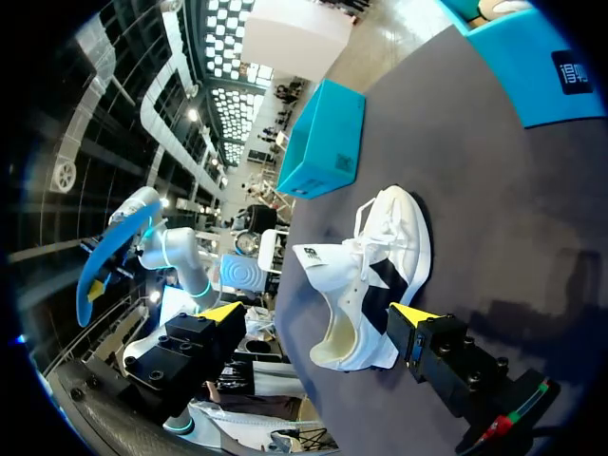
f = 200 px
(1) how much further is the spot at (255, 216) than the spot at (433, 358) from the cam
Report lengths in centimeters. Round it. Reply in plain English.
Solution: Roughly 270 centimetres farther from the camera.
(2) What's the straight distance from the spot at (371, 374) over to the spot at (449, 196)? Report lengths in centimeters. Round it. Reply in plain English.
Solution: About 32 centimetres apart.
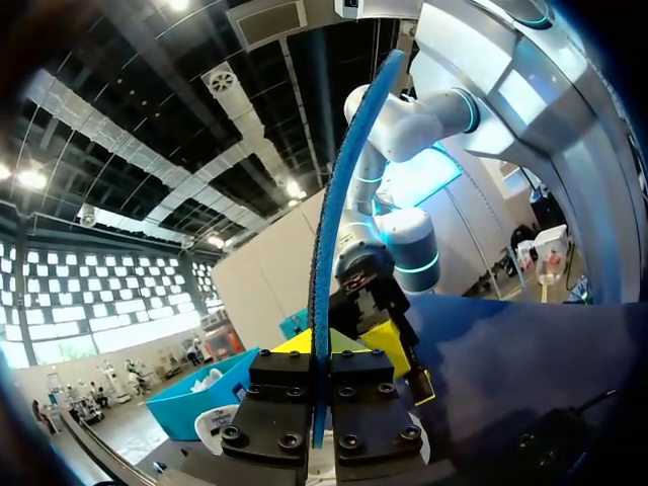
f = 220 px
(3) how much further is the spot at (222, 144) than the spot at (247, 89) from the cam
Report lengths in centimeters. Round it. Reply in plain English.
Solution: Roughly 94 centimetres farther from the camera.
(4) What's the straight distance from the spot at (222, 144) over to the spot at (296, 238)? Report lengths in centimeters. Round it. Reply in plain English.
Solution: About 398 centimetres apart.
